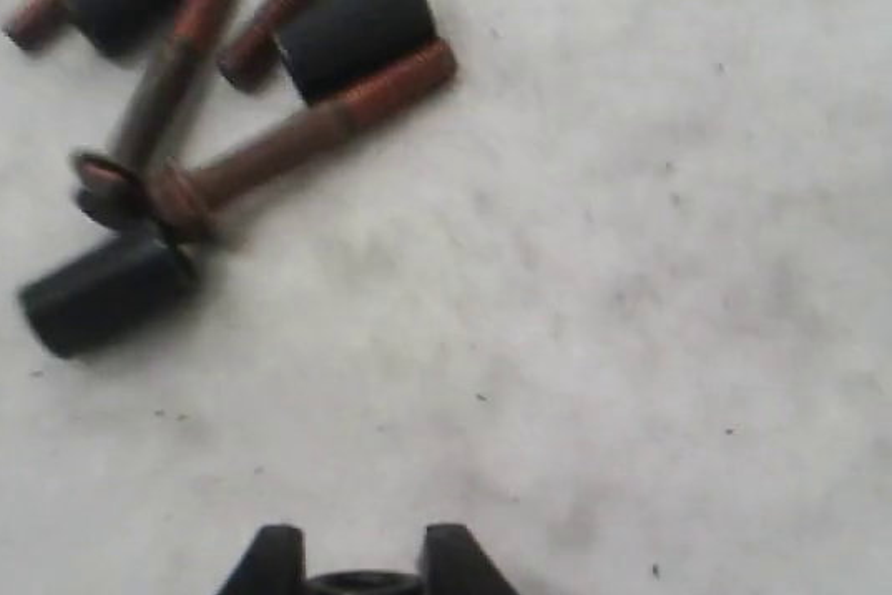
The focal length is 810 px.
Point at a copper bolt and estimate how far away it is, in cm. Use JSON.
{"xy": [185, 196], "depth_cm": 17.2}
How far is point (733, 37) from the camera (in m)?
0.176
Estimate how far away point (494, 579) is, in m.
0.098
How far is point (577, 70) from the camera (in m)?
0.181
